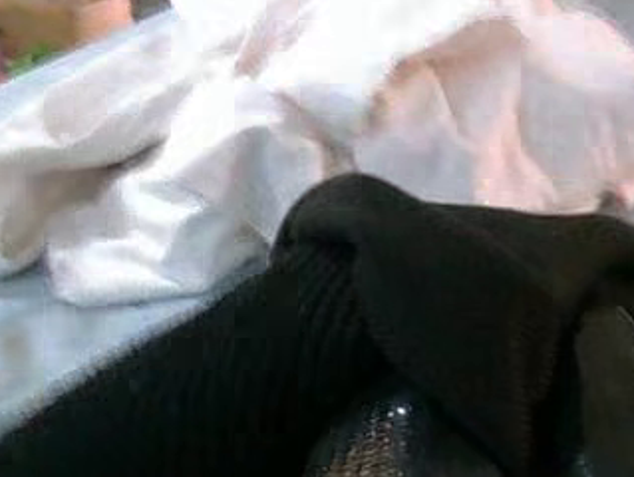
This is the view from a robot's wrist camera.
Relative to the camera, is pixel [213, 259] farther off than pixel [207, 452]? Return JSON.
Answer:
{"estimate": true}
How much distance separates the camera from pixel [301, 428], in cm? Return JSON.
Answer:
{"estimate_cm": 6.8}
Which sits closer to the camera, pixel [148, 239] or pixel [118, 390], in this frame? Return JSON.
Answer:
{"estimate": "pixel [118, 390]"}
From where the camera is, is pixel [426, 76] the more distant one compared to pixel [527, 317]? Return JSON.
Answer:
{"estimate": true}
how far is pixel [148, 239] from pixel [426, 76] in real life
Answer in cm. Return JSON.
Answer:
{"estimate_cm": 11.8}
how far away is pixel [301, 428] from pixel [207, 452]
Answer in cm. Return JSON.
Answer:
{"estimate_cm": 0.9}
